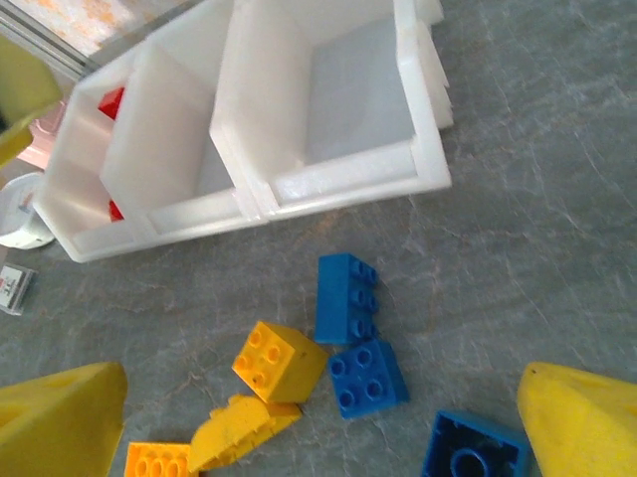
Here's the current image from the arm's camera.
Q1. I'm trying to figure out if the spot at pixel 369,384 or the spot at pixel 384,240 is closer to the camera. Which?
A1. the spot at pixel 369,384

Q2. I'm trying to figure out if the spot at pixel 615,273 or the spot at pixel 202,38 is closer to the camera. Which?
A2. the spot at pixel 615,273

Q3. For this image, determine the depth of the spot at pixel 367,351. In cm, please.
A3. 19.7 cm

